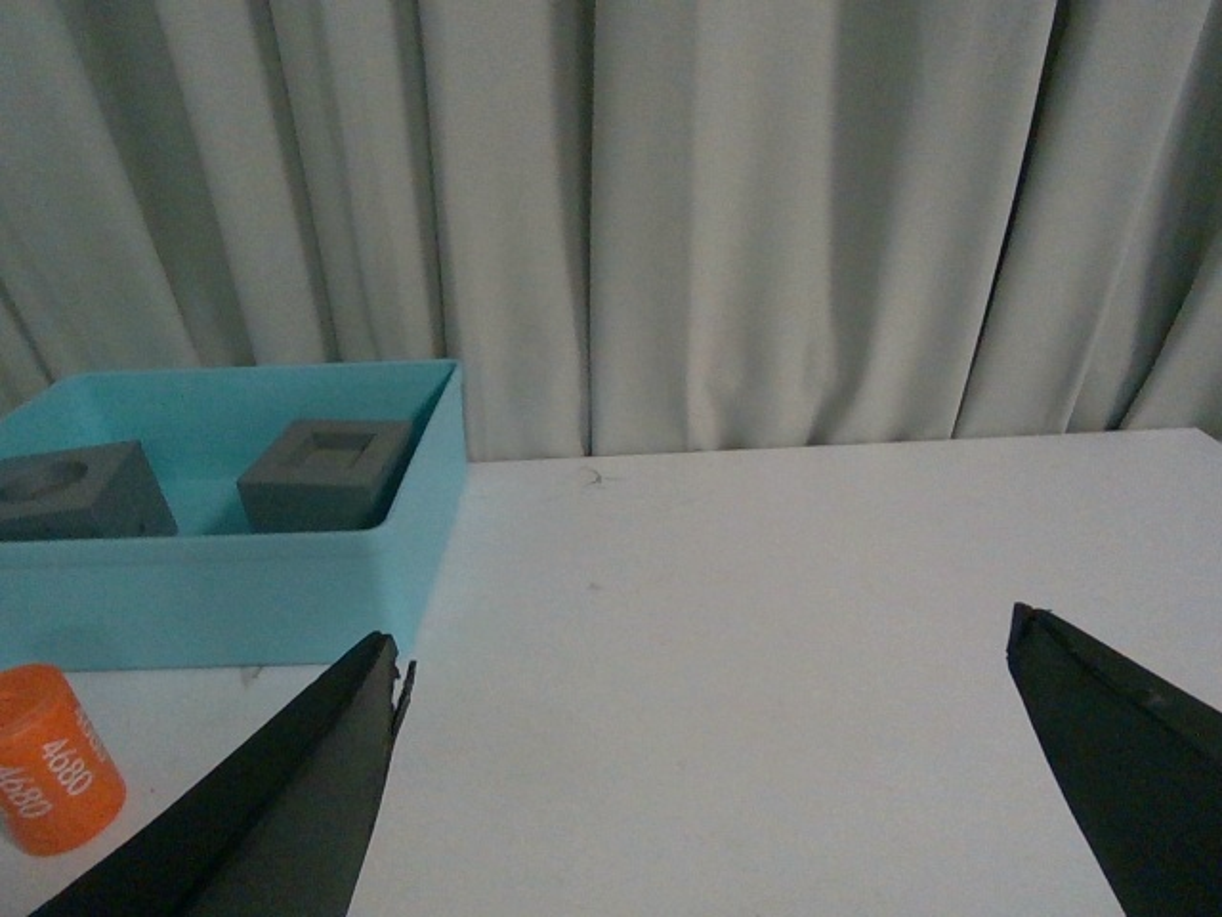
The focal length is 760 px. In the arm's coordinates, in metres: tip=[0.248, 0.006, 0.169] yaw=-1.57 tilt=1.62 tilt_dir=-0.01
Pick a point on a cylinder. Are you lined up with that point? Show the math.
Cylinder: pixel (52, 759)
Going straight down, the gripper lands: below the image
Gap right in the image ≈ -0.268 m
Gap up in the image ≈ 0.162 m
Image right, in the arm's axes = (cos(yaw), sin(yaw)) = (cos(-1.57), sin(-1.57)) = (0.001, -1.000)
Image up, in the arm's axes = (-sin(yaw), cos(yaw)) = (1.000, 0.001)
Move = gap right * image right + gap up * image up = -0.268 * (0.001, -1.000) + 0.162 * (1.000, 0.001) = (0.162, 0.268) m
Target = tip + move = (0.248, 0.006) + (0.162, 0.268) = (0.410, 0.274) m
Length of the move = sqrt(0.162^2 + 0.268^2) = 0.313 m
Lined up (within 0.02 m)? 0.313 >= 0.02, so no
